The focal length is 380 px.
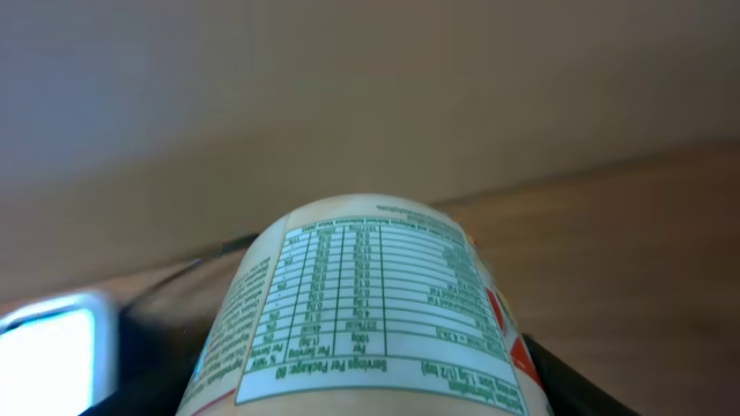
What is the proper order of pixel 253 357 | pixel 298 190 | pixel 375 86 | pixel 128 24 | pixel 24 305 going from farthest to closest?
pixel 24 305 → pixel 298 190 → pixel 375 86 → pixel 128 24 → pixel 253 357

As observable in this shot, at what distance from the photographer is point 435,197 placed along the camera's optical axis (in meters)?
0.31

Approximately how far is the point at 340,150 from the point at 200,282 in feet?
0.60

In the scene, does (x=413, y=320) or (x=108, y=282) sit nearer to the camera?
(x=413, y=320)

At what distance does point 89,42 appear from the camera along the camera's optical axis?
0.18 meters

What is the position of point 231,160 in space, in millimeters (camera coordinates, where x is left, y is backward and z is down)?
(90, -250, -31)

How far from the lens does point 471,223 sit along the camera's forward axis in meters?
0.30

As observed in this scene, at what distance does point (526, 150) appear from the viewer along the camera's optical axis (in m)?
0.27

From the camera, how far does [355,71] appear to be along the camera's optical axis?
202 mm

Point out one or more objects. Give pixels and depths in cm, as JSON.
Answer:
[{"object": "round container", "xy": [364, 302], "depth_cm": 6.5}, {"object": "scanner", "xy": [47, 346], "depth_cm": 23.2}]

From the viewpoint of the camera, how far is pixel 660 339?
22.5 cm

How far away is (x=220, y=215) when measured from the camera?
301mm

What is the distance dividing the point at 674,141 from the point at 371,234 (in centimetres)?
30.7

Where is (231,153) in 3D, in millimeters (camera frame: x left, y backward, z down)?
(88, -245, -35)

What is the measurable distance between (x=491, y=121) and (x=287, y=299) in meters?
0.21

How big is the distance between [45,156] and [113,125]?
58mm

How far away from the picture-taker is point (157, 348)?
0.973ft

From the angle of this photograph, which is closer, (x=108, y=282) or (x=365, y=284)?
(x=365, y=284)
